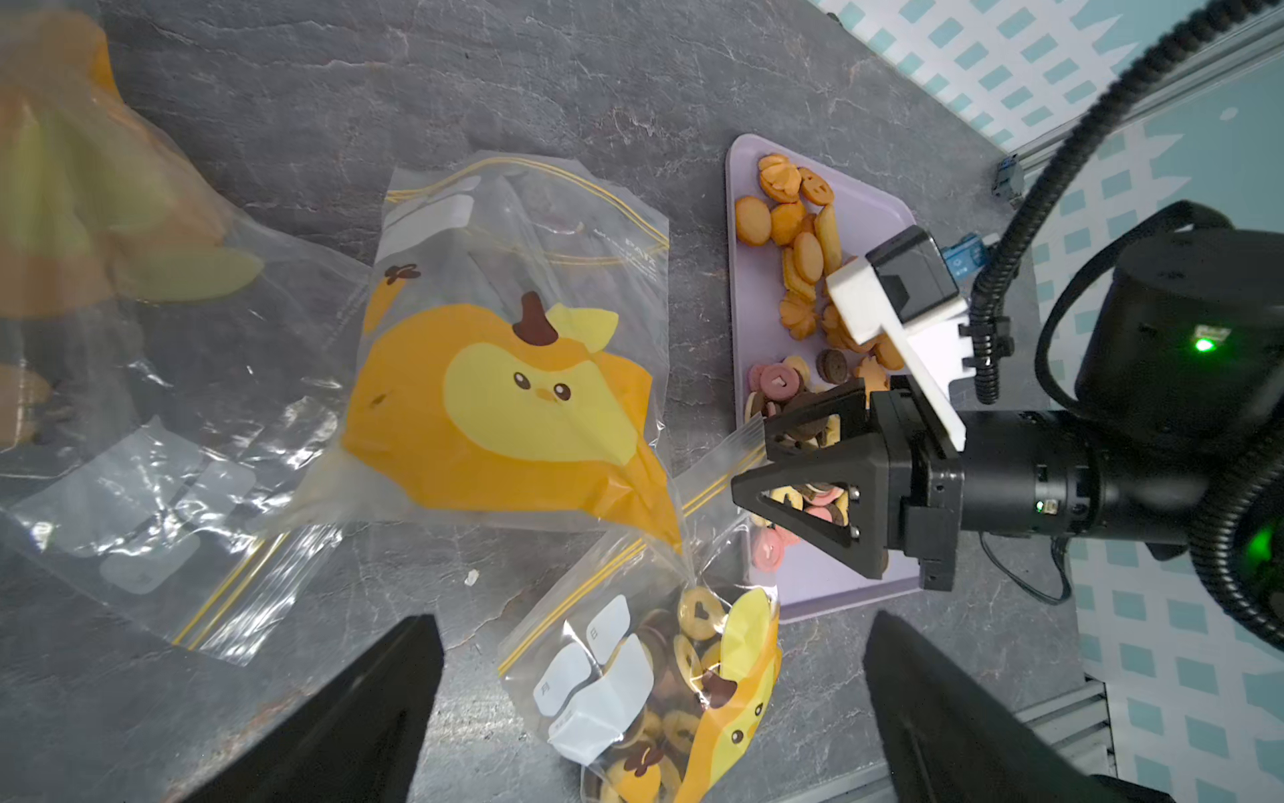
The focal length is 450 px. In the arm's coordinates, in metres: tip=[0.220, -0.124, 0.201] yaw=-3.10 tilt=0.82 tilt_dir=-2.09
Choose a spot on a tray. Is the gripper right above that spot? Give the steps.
Tray: at (818, 583)
Going straight down, the gripper lands at: (483, 545)
Offset right in the image ≈ 0.264 m
Offset up in the image ≈ -0.044 m
Image right, in the arm's axes = (cos(yaw), sin(yaw)) = (cos(-3.10), sin(-3.10)) = (-0.999, -0.042)
Image up, in the arm's axes = (-sin(yaw), cos(yaw)) = (0.042, -0.999)
Move = offset right × image right + offset up × image up = 0.264 × (-0.999, -0.042) + (-0.044) × (0.042, -0.999) = (-0.266, 0.033) m
New position = tip + move = (0.220, -0.124) + (-0.266, 0.033) = (-0.046, -0.091) m
Length of the move = √((-0.266)² + 0.033²) = 0.268 m
Lined up (within 0.02 m)? 0.268 ≥ 0.02, so no
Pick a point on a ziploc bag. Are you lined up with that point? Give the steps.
Ziploc bag: at (639, 667)
Going straight down, the gripper lands at: (483, 545)
Offset right in the image ≈ 0.064 m
Offset up in the image ≈ -0.051 m
Image right, in the arm's axes = (cos(yaw), sin(yaw)) = (cos(-3.10), sin(-3.10)) = (-0.999, -0.042)
Image up, in the arm's axes = (-sin(yaw), cos(yaw)) = (0.042, -0.999)
Move = offset right × image right + offset up × image up = 0.064 × (-0.999, -0.042) + (-0.051) × (0.042, -0.999) = (-0.066, 0.048) m
New position = tip + move = (0.220, -0.124) + (-0.066, 0.048) = (0.154, -0.076) m
Length of the move = √((-0.066)² + 0.048²) = 0.082 m
Lined up (within 0.02 m)? 0.082 ≥ 0.02, so no
